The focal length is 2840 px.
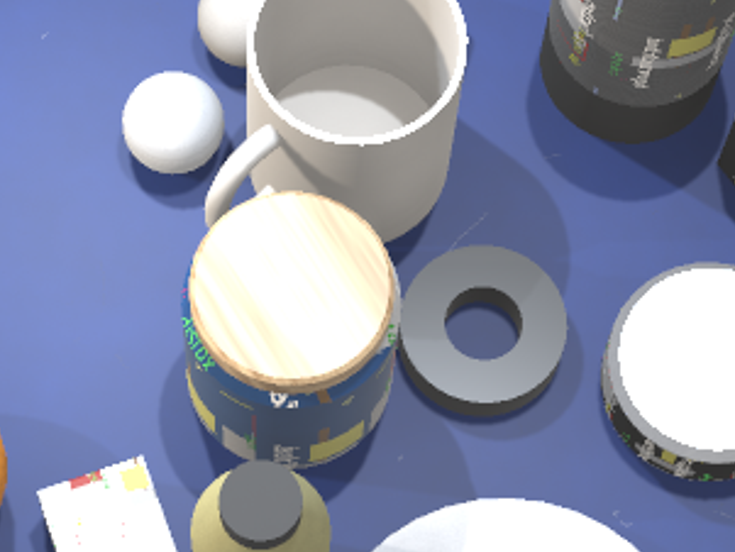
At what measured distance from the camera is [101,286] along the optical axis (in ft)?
3.901

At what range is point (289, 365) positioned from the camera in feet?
3.496

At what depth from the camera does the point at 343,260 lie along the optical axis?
1081 mm

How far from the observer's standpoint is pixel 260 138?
1107 mm

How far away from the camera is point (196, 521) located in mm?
1050

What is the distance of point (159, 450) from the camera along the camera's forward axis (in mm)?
1166

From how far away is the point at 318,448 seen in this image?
1.137 meters
